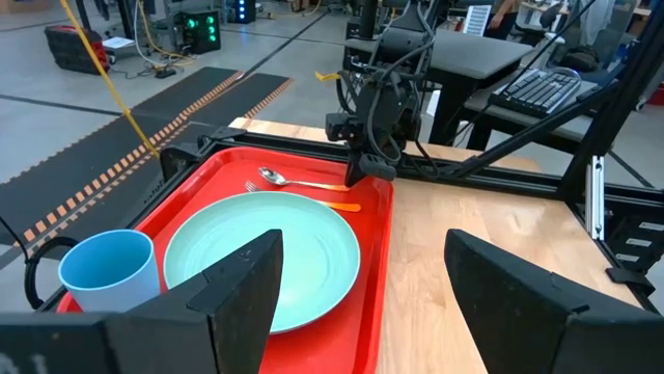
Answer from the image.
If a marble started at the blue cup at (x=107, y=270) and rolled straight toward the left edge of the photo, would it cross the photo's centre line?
no

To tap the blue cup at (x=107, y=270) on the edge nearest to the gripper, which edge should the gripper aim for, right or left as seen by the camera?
right

